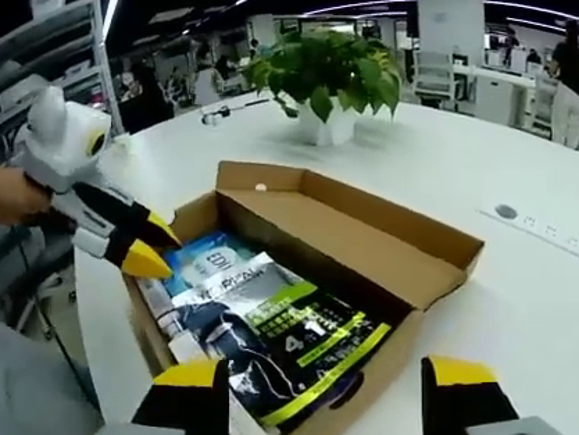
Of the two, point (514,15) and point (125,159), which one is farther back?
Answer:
Point (514,15)
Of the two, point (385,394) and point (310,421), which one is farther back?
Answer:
Point (385,394)
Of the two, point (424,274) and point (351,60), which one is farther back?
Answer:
Point (351,60)
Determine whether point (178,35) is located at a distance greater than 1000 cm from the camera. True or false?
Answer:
False
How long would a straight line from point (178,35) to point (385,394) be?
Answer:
689.9 cm
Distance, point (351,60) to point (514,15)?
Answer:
620.4 cm
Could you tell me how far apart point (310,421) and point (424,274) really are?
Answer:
17.7 cm
